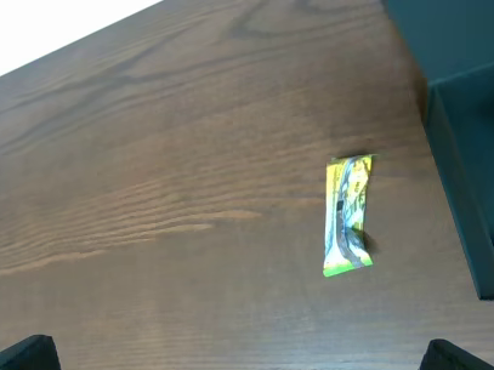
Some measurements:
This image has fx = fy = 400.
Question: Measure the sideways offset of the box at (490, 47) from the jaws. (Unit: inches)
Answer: Estimate: 8in to the right.

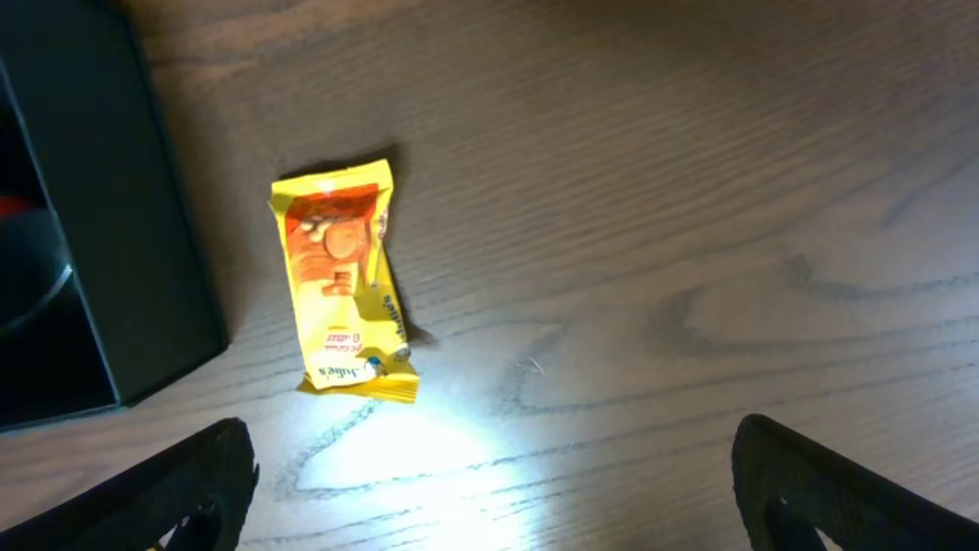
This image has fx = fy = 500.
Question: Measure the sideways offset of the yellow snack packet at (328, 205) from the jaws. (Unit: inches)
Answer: Estimate: 3in to the left.

